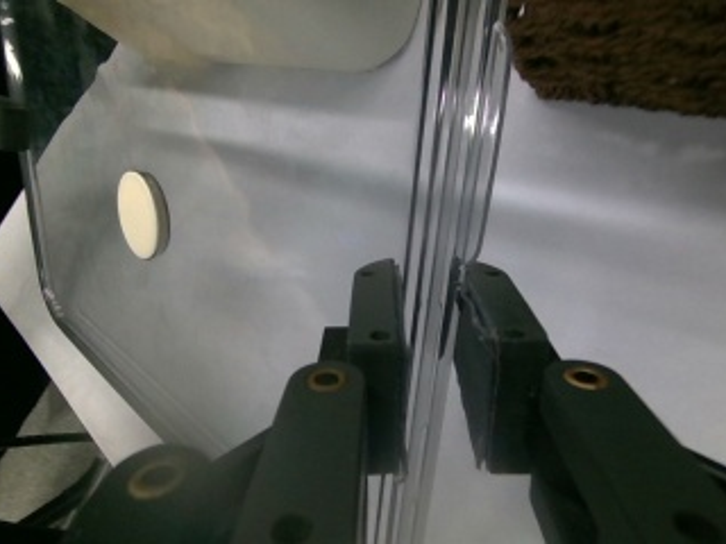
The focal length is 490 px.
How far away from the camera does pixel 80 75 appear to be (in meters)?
0.259

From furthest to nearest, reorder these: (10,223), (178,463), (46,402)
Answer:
(46,402)
(10,223)
(178,463)

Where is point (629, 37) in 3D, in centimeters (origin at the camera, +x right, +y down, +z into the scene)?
(7.6, -6.7, 13.6)

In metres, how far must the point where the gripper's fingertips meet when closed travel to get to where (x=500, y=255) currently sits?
0.068

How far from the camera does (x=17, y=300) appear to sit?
1.210 feet

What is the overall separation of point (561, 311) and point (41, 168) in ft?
0.924

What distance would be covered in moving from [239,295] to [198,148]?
3.15 inches

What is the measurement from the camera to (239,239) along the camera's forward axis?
241mm

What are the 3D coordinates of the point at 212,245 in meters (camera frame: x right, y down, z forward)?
(-0.074, -0.013, 0.247)

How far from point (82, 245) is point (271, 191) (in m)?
0.129

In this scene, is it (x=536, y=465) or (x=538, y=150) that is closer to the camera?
(x=536, y=465)

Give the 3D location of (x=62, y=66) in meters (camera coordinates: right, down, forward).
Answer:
(-0.155, -0.106, 0.258)

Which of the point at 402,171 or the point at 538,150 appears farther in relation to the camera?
the point at 402,171

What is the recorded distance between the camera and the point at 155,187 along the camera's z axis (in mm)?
256

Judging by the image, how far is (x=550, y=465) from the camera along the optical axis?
70 millimetres

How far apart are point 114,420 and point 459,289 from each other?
22.7cm

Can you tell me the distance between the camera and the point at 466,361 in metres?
0.091

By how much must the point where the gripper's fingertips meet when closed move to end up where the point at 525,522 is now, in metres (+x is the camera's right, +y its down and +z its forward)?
(0.032, 0.063, 0.023)

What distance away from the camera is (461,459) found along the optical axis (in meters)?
0.151

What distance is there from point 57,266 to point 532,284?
28.0 cm

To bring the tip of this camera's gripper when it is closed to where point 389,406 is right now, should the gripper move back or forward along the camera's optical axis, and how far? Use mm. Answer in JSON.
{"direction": "back", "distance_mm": 35}

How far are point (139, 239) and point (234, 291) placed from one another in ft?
0.220

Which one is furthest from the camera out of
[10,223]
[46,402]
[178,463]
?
[46,402]

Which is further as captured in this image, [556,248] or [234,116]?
[234,116]

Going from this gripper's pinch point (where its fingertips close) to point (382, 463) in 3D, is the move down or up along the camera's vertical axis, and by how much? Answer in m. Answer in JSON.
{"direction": "down", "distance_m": 0.025}

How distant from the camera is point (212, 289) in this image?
0.240m

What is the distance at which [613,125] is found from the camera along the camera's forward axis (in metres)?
0.161
